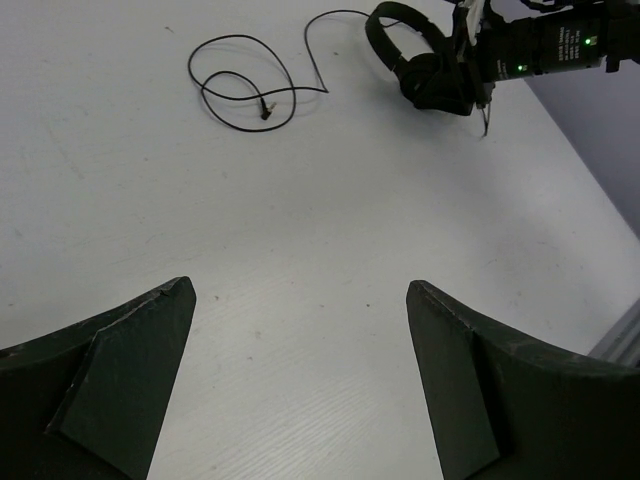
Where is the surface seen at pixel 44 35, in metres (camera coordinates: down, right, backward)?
(-0.187, -0.241, -0.349)

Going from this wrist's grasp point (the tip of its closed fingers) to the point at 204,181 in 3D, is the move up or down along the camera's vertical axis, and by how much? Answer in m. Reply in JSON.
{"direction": "up", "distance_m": 0.074}

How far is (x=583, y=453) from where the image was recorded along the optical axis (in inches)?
2.25

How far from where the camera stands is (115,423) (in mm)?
94

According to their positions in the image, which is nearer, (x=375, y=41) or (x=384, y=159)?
(x=384, y=159)

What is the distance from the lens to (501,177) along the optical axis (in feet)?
1.798

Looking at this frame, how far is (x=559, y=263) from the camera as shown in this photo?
0.527 metres

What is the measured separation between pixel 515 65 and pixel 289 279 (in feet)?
1.070

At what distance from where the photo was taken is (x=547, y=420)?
0.061 meters

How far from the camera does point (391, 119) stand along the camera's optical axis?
500mm

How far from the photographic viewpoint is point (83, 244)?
0.971 ft

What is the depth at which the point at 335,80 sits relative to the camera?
48.5 cm

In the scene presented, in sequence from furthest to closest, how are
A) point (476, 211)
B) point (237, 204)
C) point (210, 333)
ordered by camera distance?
point (476, 211) → point (237, 204) → point (210, 333)

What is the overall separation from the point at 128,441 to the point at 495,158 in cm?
58.1

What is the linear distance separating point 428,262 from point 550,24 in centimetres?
26.3

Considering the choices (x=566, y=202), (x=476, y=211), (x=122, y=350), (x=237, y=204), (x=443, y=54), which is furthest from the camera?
(x=566, y=202)

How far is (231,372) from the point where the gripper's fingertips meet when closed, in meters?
0.185

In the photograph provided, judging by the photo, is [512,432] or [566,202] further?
[566,202]

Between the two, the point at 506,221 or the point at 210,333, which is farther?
the point at 506,221

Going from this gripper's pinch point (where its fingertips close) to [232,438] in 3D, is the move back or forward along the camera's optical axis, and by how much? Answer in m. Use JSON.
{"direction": "forward", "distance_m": 0.137}

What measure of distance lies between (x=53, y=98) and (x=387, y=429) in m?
0.403

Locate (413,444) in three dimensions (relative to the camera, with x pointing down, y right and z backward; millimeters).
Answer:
(176, 89, -341)

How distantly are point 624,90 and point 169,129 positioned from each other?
0.724 metres

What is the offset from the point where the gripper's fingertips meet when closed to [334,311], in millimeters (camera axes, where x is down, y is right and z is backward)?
(45, 26, -211)

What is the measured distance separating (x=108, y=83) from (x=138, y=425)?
13.70 inches

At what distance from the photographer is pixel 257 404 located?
0.993 ft

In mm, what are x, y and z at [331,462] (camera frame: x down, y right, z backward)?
(173, 15, -308)
